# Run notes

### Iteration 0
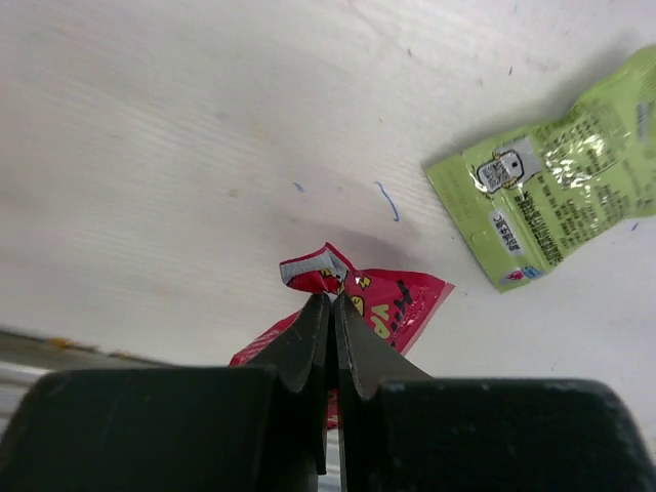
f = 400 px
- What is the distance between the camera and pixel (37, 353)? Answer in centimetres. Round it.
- 23cm
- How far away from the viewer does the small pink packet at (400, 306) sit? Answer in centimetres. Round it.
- 15cm
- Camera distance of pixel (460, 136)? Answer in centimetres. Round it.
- 19cm

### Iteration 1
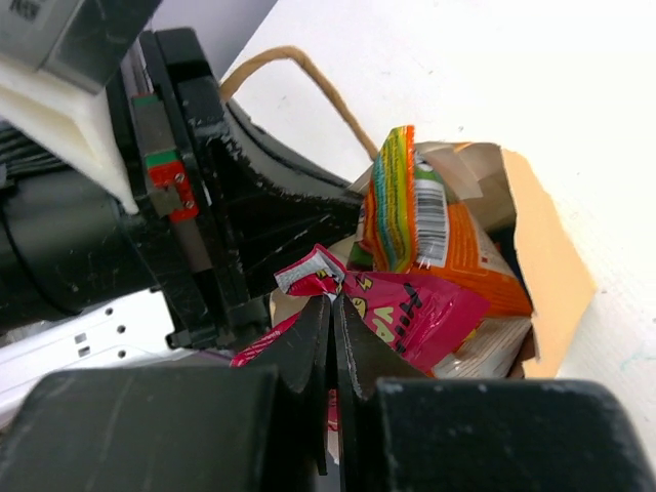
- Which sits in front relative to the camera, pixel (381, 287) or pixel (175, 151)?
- Pixel (175, 151)
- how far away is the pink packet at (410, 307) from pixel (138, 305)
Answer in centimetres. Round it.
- 24cm
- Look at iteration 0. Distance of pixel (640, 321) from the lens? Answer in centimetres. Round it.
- 24cm

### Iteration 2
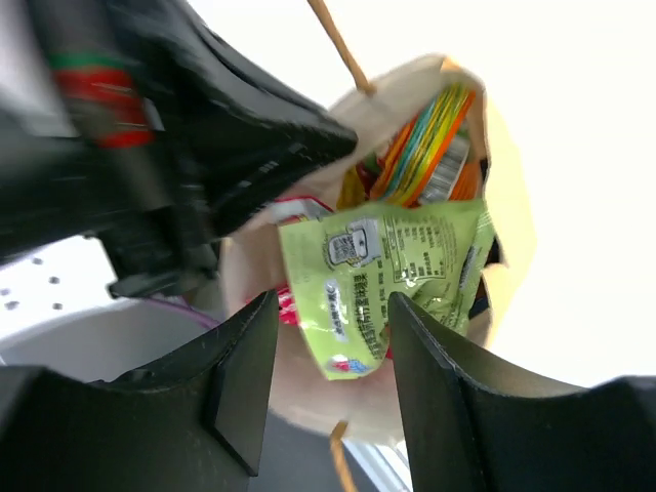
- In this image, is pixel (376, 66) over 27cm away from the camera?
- Yes
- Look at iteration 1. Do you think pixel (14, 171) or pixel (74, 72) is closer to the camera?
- Pixel (74, 72)
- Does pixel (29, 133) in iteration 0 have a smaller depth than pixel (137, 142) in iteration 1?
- No
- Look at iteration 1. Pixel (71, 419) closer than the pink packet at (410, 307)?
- Yes
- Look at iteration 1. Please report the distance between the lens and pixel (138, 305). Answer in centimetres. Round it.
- 31cm
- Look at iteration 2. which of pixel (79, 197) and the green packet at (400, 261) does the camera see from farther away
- The green packet at (400, 261)
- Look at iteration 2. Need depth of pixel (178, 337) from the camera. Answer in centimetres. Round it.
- 48cm
